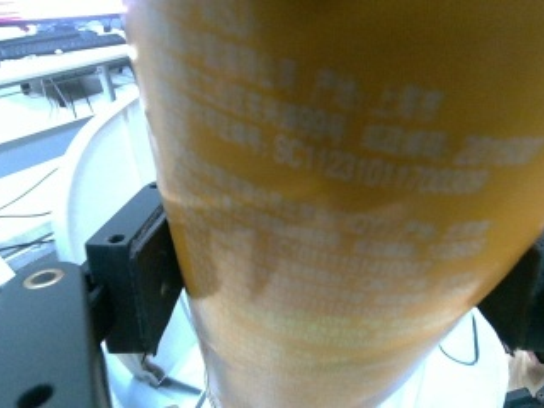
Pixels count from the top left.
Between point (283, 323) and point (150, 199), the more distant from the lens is point (150, 199).
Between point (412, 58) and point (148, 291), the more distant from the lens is point (148, 291).
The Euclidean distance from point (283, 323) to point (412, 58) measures 52mm.
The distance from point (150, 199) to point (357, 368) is 62mm.
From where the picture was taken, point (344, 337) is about 71mm away.
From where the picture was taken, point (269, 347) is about 78mm away.
